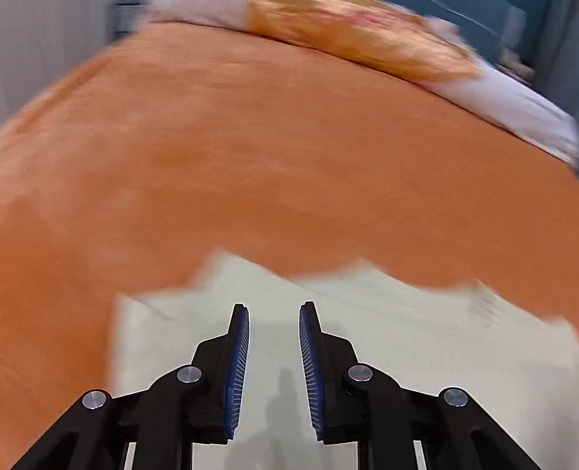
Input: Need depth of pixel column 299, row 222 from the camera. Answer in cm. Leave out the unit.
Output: 30.9
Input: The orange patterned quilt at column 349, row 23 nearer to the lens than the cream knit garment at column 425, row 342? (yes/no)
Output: No.
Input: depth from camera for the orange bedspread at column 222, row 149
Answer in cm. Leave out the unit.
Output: 35.9
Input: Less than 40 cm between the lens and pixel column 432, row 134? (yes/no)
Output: No.
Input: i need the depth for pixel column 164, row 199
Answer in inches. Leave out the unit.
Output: 11.2
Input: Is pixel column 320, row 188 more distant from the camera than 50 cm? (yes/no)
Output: No.
